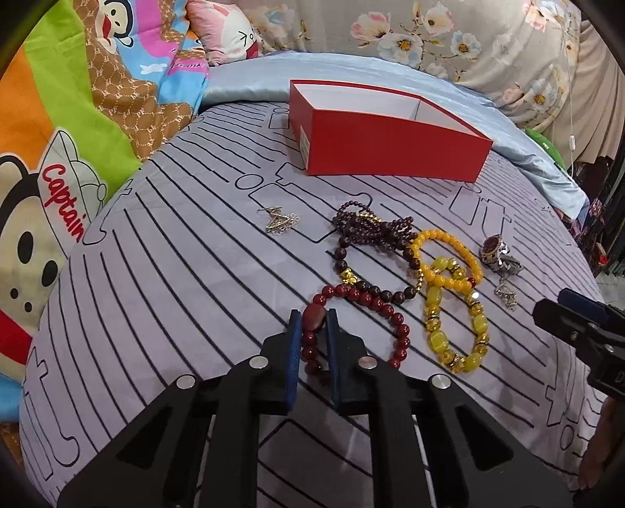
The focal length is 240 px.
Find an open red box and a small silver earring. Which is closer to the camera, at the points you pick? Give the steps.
Open red box: pixel (391, 151), depth: about 21.0 cm
Small silver earring: pixel (279, 223), depth: about 17.5 cm
Compare the depths: 17.5 < 21.0
Closer to the camera: small silver earring
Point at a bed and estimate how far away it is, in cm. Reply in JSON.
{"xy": [175, 274], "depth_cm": 13.9}
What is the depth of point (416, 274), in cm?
15.6
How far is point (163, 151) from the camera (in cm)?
24.3
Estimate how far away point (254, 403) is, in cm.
6.0
